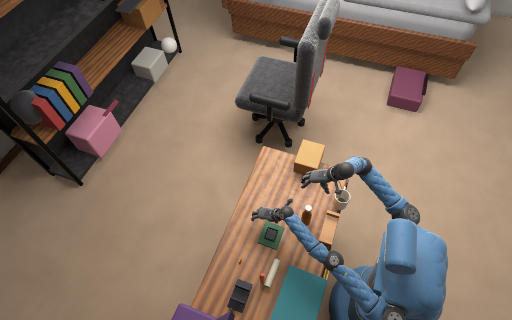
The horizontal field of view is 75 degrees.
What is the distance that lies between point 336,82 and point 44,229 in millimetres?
3096

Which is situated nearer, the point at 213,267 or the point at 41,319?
the point at 213,267

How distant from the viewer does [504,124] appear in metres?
3.19

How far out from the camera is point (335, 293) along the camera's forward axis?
2255mm

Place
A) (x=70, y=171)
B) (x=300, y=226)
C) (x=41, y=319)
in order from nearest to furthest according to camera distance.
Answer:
(x=300, y=226)
(x=41, y=319)
(x=70, y=171)

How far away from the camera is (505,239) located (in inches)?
101.80

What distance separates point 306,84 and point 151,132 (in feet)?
5.67

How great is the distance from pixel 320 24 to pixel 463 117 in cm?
208.0

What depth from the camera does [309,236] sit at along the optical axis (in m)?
1.51

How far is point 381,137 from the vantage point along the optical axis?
316.2cm

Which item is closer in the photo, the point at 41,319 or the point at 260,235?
the point at 260,235

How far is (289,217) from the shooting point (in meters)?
1.55

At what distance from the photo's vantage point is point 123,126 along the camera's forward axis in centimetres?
335.6

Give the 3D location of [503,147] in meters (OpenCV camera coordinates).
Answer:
(2.270, -0.115, 3.049)

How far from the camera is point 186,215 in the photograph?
279.7 centimetres

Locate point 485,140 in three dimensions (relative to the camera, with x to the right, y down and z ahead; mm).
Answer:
(2139, -182, 3099)

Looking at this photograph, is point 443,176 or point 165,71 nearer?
point 443,176

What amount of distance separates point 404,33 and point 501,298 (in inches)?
91.38

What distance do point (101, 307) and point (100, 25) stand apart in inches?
96.21

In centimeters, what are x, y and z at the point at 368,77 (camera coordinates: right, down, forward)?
(122.0, -89.5, 360.5)

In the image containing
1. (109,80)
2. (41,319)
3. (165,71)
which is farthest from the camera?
(165,71)

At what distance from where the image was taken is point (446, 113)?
3.29 metres

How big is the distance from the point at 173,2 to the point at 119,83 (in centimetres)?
167.7
